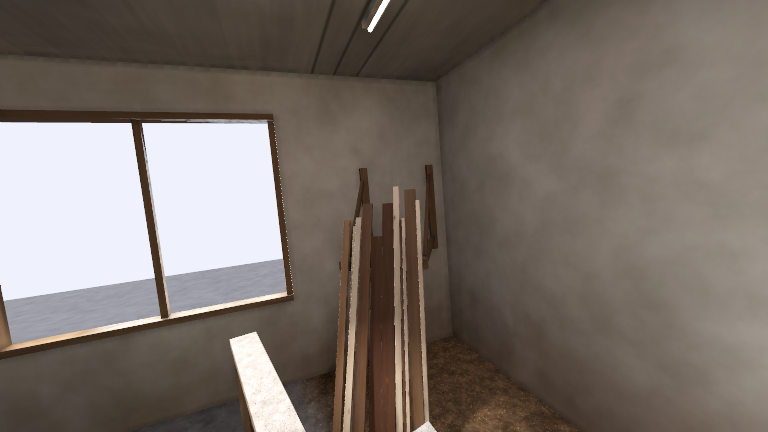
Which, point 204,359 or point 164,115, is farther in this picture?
point 204,359

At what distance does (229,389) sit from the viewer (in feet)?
7.867

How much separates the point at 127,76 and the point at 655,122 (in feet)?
10.568

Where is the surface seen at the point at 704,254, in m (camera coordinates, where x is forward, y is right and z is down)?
(1.224, 1.359, 0.163)

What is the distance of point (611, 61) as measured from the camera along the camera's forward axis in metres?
1.468

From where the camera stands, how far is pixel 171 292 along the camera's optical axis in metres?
5.759

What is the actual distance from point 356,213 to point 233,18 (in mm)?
1513

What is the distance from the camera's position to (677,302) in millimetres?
1325

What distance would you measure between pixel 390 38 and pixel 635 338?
2337mm

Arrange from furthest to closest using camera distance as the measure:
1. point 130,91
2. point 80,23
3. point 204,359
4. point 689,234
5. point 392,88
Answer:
point 392,88
point 204,359
point 130,91
point 80,23
point 689,234

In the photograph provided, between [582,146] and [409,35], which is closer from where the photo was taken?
[582,146]

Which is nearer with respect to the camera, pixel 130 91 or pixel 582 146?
pixel 582 146

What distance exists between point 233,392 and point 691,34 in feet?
11.738

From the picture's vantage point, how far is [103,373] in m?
2.094

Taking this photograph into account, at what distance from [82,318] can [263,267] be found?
3.208 metres

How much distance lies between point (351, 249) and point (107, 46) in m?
2.069

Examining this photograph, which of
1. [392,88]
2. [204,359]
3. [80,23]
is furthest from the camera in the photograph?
[392,88]

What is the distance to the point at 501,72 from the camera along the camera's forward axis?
2.139 meters

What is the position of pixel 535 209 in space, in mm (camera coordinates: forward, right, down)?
(1990, 1045, -45)

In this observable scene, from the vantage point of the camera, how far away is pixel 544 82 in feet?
5.988

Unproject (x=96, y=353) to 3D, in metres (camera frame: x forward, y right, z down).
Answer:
(2.074, -2.067, 0.988)

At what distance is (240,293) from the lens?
17.456ft

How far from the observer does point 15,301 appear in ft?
19.891
